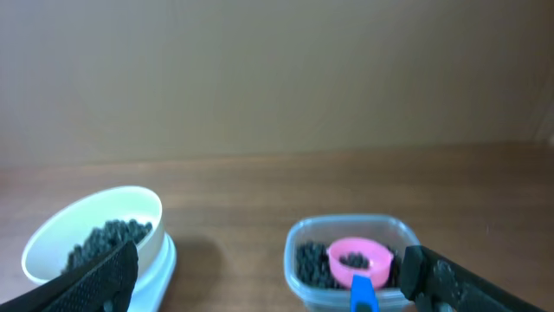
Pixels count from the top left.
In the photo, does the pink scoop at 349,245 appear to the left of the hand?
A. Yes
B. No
B. No

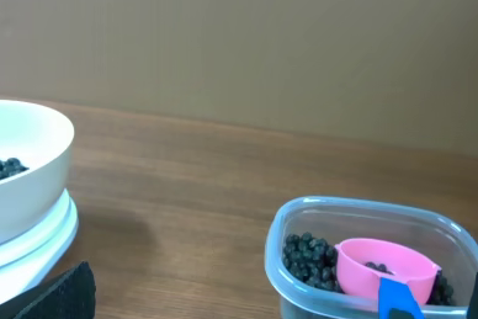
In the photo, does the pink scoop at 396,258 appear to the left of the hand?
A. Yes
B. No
B. No

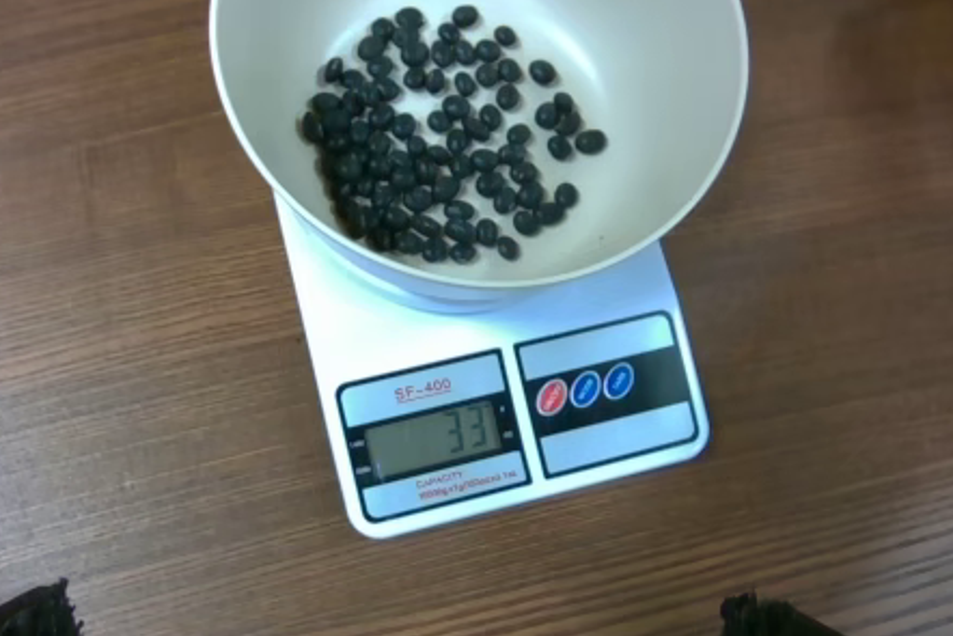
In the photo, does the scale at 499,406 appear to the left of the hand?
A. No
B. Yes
A. No

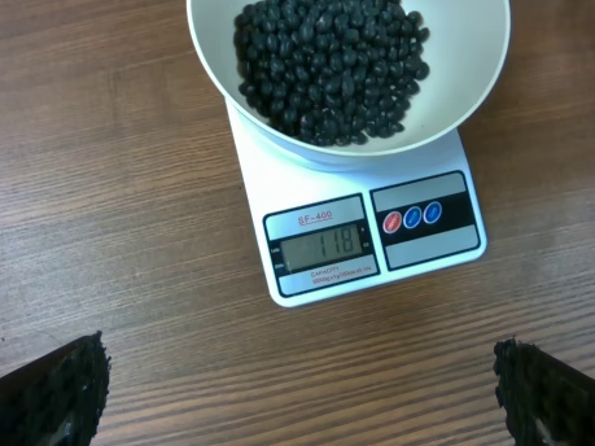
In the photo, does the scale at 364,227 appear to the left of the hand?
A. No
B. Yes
A. No

